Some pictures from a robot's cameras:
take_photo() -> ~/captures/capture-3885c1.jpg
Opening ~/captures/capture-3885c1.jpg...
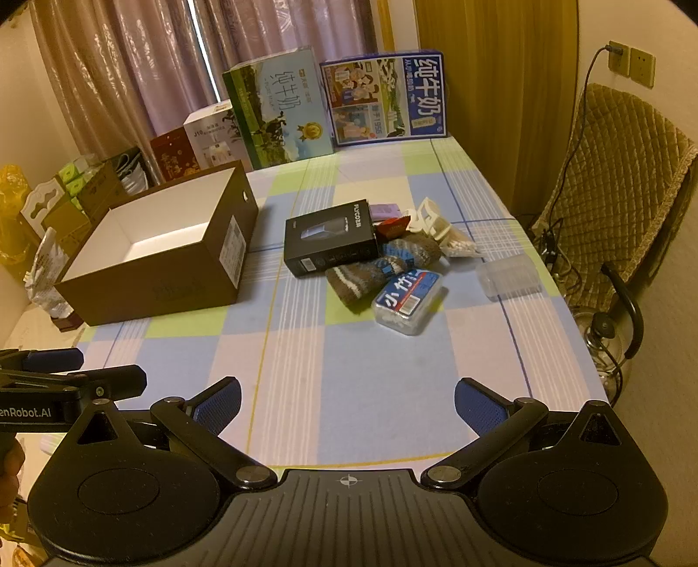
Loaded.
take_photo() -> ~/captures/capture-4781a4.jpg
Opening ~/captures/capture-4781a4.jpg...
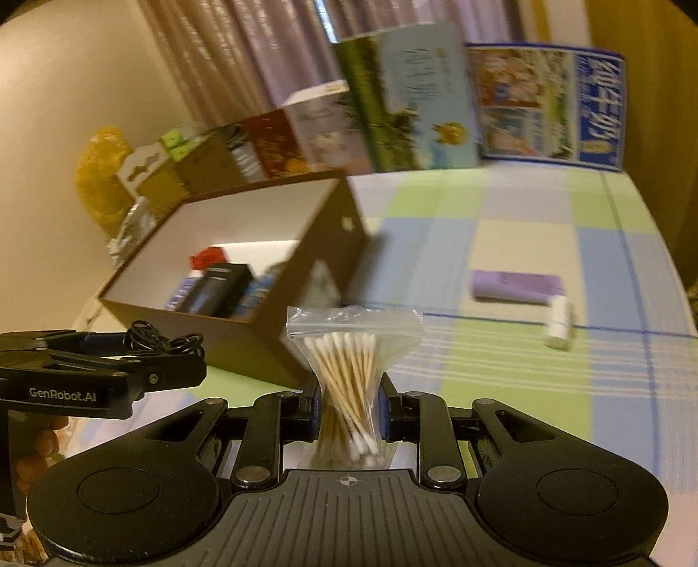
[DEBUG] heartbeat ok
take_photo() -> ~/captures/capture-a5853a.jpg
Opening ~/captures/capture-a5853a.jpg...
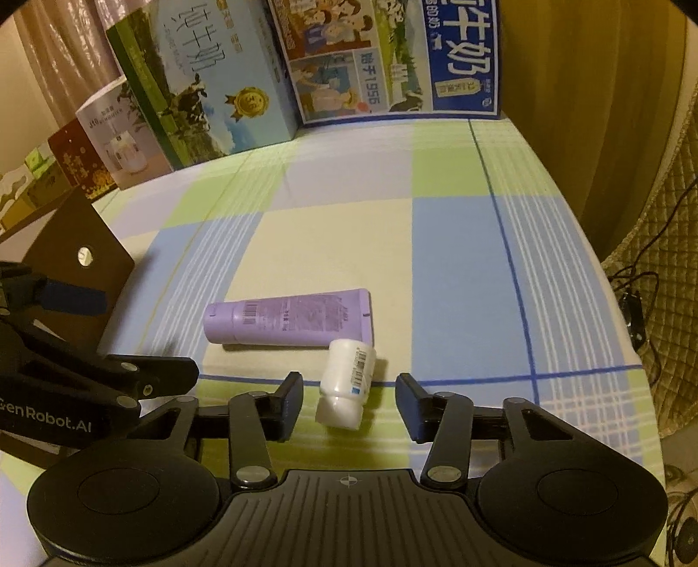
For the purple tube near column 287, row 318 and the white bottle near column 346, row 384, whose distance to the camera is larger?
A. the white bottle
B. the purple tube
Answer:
B
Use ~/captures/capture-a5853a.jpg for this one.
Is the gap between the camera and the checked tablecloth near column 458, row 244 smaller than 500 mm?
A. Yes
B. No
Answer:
A
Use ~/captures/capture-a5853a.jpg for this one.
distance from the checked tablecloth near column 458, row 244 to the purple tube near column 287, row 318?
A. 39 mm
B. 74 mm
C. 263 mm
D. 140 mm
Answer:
D
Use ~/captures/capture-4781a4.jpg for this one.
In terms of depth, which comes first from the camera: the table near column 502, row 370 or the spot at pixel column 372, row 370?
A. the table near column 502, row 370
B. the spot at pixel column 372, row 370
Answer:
B
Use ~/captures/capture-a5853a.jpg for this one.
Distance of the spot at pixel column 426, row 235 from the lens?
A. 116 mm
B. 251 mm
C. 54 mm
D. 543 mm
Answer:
B
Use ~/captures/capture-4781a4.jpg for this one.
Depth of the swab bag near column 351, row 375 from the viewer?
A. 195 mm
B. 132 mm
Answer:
B
